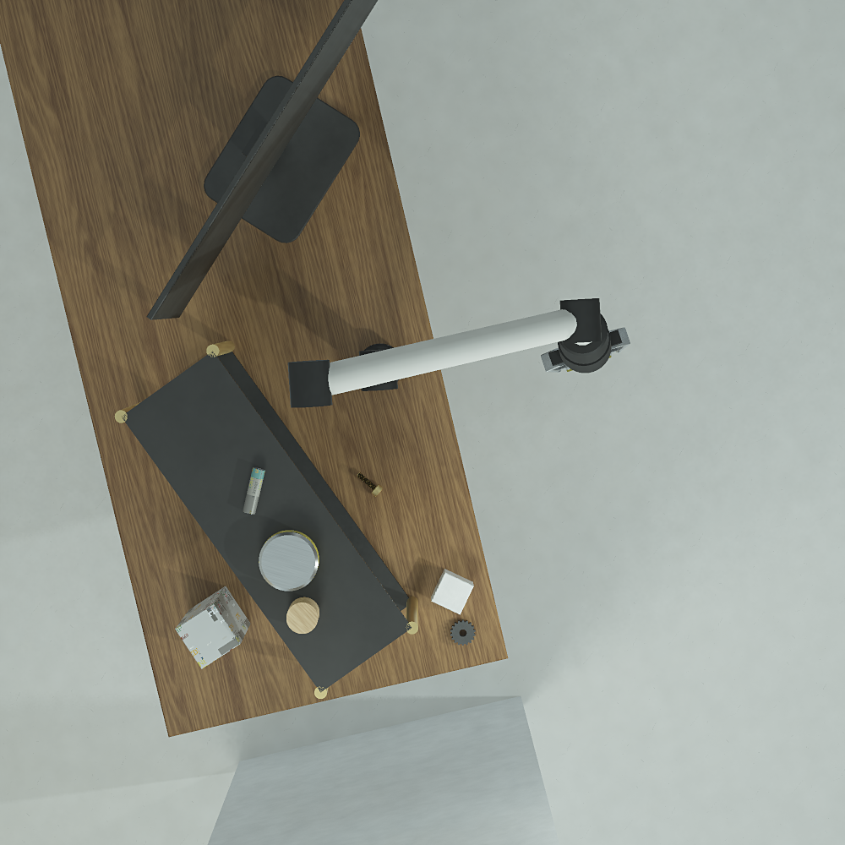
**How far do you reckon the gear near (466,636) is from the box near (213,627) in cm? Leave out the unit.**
43

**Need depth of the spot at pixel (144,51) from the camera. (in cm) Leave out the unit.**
341

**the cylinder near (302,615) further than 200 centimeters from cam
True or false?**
true

